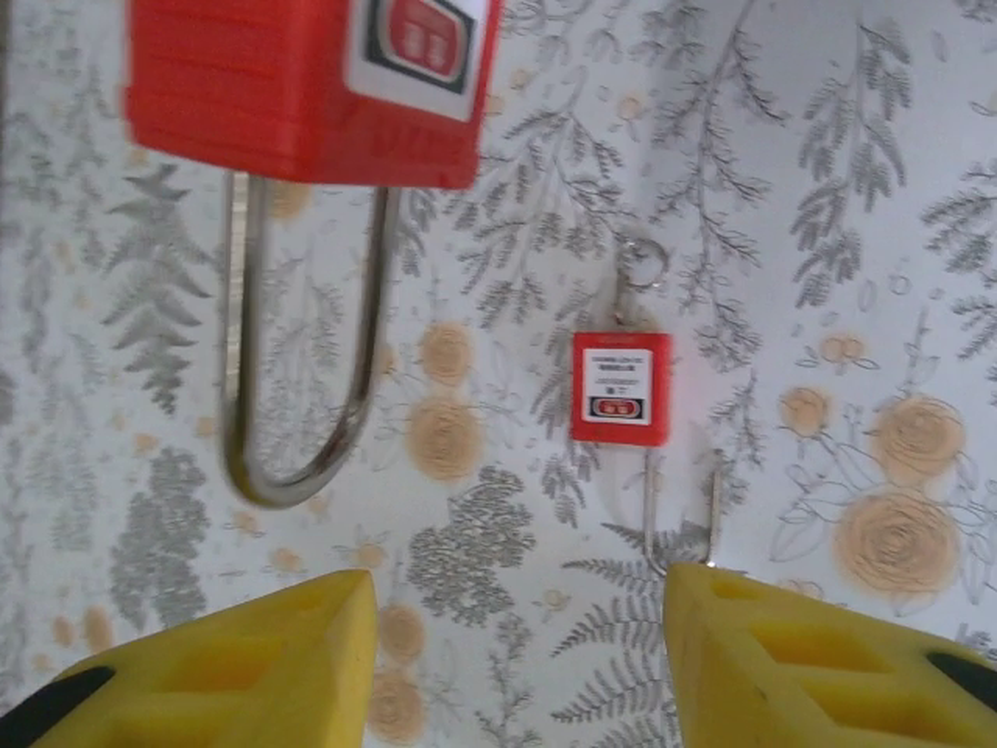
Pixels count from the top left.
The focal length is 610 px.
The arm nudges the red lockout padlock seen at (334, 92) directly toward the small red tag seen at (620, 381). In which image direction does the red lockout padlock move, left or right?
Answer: right
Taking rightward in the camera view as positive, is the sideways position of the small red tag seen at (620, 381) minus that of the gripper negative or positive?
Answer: positive
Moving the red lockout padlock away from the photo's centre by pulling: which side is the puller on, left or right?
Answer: left
